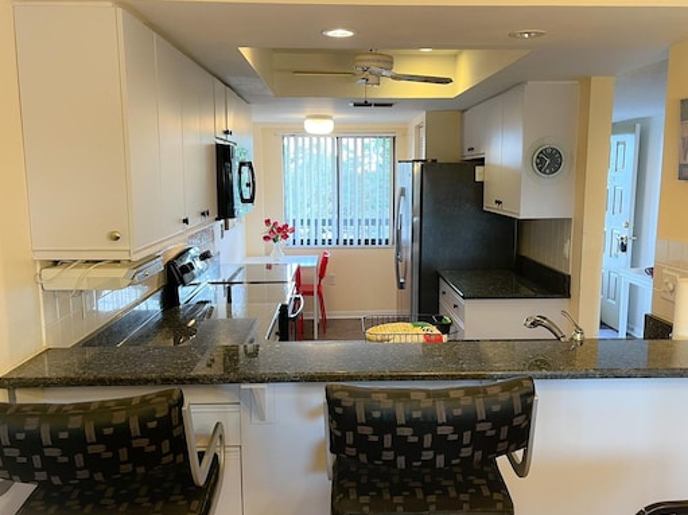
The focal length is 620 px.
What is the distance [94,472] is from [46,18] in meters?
1.27

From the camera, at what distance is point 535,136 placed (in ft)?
11.2

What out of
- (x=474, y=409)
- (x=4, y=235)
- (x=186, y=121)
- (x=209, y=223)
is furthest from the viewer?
(x=209, y=223)

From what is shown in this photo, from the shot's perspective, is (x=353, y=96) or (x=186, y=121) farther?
(x=353, y=96)

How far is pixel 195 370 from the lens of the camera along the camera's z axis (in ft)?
5.91

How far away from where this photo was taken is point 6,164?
1784mm

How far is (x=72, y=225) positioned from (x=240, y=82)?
1893 mm

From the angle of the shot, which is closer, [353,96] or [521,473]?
[521,473]

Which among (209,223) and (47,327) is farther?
(209,223)

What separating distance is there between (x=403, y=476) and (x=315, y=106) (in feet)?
12.0

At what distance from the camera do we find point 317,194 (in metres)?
6.84

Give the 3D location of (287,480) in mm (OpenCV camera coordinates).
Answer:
(-179, 708, 1962)

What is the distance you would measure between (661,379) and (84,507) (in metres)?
1.68

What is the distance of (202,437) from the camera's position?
1.93 meters

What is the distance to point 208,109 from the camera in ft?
10.1

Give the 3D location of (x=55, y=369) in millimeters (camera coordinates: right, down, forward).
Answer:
(-839, 327, 1842)

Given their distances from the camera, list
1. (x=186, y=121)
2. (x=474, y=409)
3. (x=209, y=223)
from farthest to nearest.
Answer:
(x=209, y=223)
(x=186, y=121)
(x=474, y=409)

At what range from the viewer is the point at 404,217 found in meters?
5.09

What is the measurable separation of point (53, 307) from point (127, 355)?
0.34m

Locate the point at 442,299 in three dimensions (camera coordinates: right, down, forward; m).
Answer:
(0.73, 0.31, 4.57)

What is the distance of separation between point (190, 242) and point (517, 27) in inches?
97.3

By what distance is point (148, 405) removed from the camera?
1.38 meters

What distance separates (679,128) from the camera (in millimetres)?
2356
